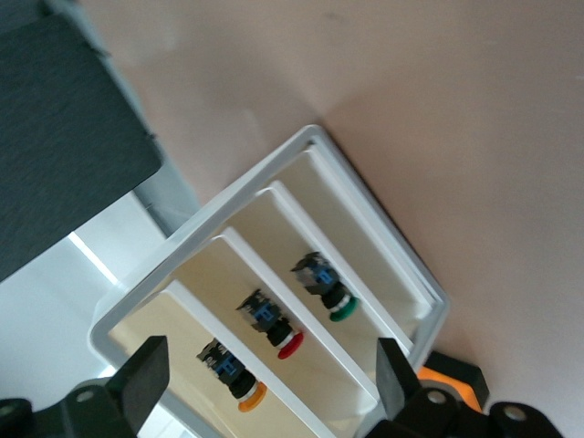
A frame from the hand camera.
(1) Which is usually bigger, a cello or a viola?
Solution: A cello
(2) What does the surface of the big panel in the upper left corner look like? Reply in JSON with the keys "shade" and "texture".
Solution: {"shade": "dark grey", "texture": "finely speckled, matte"}
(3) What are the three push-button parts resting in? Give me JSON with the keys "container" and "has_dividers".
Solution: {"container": "pale plastic bin", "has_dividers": true}
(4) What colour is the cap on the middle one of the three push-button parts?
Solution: Red
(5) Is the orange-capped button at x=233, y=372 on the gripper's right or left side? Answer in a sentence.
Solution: In this image, the orange-capped button at x=233, y=372 sits on the gripper's left.
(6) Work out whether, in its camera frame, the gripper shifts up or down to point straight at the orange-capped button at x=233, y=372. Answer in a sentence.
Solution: In the gripper's camera frame, the direction toward the orange-capped button at x=233, y=372 is down.
